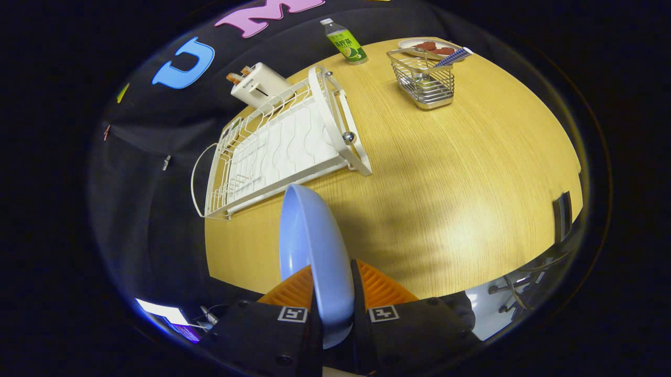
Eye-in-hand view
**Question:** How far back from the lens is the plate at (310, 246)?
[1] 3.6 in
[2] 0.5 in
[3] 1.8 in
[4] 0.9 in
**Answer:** 1

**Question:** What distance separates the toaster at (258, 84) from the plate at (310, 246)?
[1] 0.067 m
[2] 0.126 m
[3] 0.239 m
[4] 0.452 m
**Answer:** 4

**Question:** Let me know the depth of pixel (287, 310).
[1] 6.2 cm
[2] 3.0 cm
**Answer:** 1

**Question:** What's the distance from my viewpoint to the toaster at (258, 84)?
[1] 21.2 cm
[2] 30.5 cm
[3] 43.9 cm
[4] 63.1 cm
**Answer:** 2

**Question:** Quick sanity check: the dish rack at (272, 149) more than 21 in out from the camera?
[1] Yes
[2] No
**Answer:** 2

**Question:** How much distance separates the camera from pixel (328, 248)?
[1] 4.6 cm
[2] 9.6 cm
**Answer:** 2

